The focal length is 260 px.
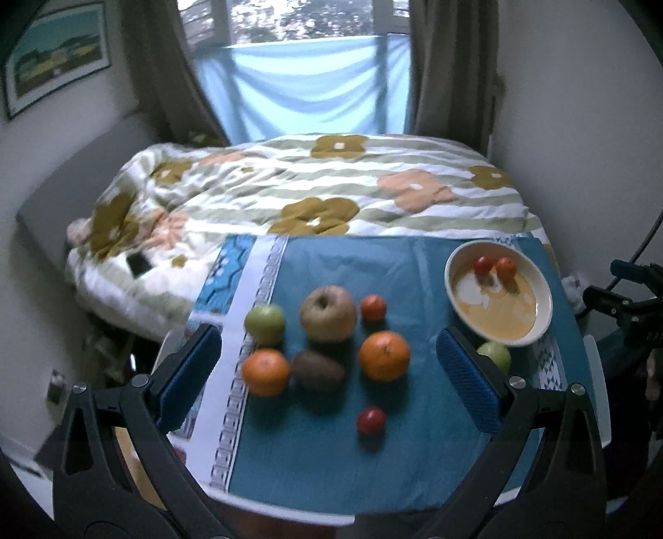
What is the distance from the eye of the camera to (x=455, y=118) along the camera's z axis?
1.23 m

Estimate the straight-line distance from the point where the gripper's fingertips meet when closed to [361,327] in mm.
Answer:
221

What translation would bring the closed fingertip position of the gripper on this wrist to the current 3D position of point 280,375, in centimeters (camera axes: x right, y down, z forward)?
(-5.5, 10.1, 12.8)

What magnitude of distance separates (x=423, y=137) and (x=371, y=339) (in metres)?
1.24

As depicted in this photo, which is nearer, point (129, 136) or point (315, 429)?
point (315, 429)

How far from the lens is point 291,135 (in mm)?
1268

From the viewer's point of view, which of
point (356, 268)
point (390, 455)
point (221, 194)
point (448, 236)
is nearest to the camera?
point (390, 455)

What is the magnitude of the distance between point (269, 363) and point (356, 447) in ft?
0.46

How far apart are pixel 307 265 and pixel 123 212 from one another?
865 mm

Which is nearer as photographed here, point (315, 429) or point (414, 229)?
point (315, 429)

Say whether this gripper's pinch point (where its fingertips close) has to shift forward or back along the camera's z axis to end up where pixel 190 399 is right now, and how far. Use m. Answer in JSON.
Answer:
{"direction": "back", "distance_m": 0.059}

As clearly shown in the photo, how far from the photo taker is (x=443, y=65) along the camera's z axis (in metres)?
0.99

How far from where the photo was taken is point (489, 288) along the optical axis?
1.160ft

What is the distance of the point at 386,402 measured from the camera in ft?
0.85

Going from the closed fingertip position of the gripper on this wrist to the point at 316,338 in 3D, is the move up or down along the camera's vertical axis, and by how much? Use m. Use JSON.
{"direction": "down", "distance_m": 0.067}

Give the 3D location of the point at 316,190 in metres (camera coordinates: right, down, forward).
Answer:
(-0.048, -0.232, 0.913)

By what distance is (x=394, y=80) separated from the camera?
4.124 ft

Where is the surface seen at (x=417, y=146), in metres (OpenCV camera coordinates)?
(0.427, -0.524, 1.112)

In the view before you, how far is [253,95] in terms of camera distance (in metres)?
1.33

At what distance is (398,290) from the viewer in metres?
0.38

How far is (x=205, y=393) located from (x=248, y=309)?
14.5cm

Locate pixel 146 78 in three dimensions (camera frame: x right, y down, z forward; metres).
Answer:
(-1.157, -1.106, 0.991)

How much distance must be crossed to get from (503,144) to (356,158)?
2.857ft

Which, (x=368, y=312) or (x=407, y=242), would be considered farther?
(x=407, y=242)

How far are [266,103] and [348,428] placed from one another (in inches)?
65.68

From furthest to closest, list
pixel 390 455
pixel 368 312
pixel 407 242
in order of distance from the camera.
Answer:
pixel 407 242 → pixel 368 312 → pixel 390 455

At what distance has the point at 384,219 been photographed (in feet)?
2.61
